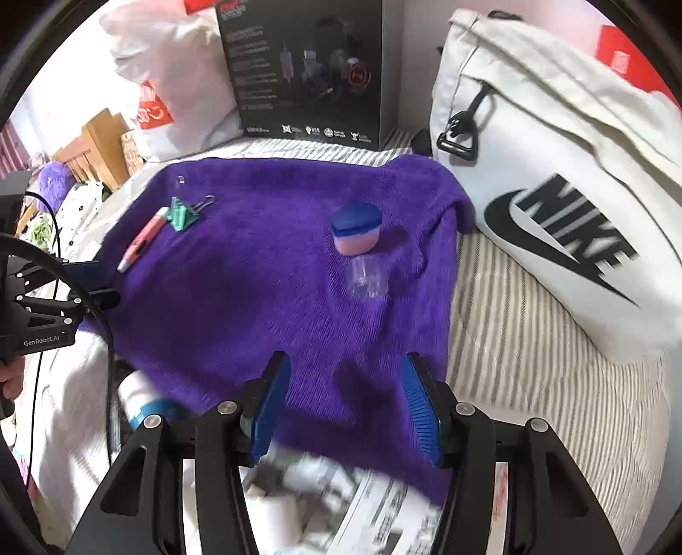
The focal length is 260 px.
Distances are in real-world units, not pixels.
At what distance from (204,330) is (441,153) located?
0.766 ft

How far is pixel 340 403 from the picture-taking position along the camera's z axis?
0.465 ft

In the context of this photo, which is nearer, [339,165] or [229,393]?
[229,393]

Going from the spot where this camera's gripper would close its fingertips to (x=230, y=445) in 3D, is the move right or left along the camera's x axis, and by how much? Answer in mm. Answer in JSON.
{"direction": "left", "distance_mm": 34}

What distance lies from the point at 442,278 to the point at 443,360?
51 mm

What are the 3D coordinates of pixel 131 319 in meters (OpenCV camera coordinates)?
(-0.192, 0.027, 0.175)

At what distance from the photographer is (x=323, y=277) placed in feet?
0.617

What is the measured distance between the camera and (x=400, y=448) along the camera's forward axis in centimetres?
12.7

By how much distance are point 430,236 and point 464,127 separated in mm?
91

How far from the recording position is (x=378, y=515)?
10.9 centimetres

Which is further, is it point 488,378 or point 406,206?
point 406,206

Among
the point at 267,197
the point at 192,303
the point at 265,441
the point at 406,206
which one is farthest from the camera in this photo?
the point at 267,197

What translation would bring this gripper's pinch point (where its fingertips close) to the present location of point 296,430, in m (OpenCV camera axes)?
(-0.030, 0.044, 0.004)

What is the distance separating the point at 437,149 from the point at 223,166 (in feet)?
0.696

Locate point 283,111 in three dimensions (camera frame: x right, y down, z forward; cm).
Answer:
(-8.2, -23.1, 27.7)

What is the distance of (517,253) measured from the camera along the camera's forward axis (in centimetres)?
17.9

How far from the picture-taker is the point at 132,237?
0.718 feet

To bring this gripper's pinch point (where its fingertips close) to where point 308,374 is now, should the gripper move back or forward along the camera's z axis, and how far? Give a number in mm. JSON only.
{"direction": "forward", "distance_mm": 23}

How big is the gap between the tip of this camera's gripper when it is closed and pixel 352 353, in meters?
0.026

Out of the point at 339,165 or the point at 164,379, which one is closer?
the point at 164,379

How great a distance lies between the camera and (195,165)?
241mm

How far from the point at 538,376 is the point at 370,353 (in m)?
0.127

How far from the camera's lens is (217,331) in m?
0.170

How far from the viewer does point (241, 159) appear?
0.754 feet

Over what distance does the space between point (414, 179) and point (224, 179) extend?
0.635 feet

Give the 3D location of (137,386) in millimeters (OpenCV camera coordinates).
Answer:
(-132, 61, 119)

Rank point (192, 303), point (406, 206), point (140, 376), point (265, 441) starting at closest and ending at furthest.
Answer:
point (265, 441)
point (140, 376)
point (192, 303)
point (406, 206)
